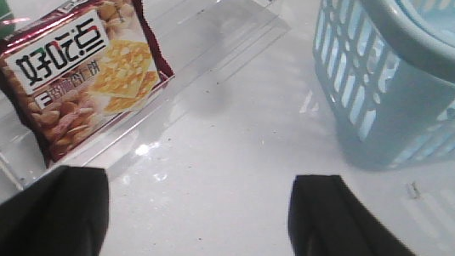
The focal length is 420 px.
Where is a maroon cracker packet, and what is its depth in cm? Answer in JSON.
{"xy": [83, 75], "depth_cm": 35.5}
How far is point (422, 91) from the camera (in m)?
0.276
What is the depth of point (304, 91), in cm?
44.5
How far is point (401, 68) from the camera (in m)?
0.282
